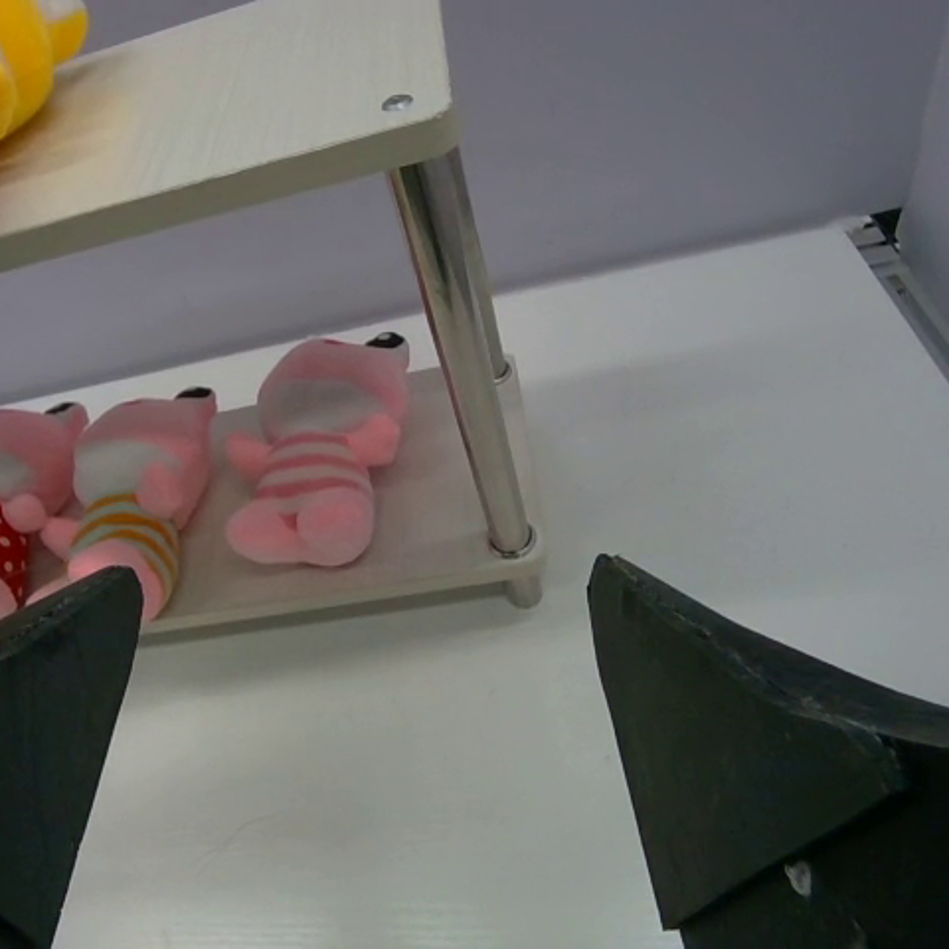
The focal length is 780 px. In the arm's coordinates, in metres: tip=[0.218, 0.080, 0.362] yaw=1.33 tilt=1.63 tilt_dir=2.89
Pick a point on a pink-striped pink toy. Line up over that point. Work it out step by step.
Pink-striped pink toy: pixel (335, 396)
Spot straight below the gripper: below the image
Offset right in the image: about -0.088 m
Offset up in the image: about 0.300 m
Image right, in the arm's axes = (cos(yaw), sin(yaw)) = (cos(1.33), sin(1.33)) = (0.238, 0.971)
Image up, in the arm's axes = (-sin(yaw), cos(yaw)) = (-0.971, 0.238)
Move = offset right * image right + offset up * image up = -0.088 * (0.238, 0.971) + 0.300 * (-0.971, 0.238) = (-0.312, -0.014) m
New position = tip + move = (0.218, 0.080) + (-0.312, -0.014) = (-0.094, 0.066) m
Distance to move = sqrt((-0.312)^2 + (-0.014)^2) = 0.312 m
Lined up before the move (within 0.02 m)? 0.312 >= 0.02, so no
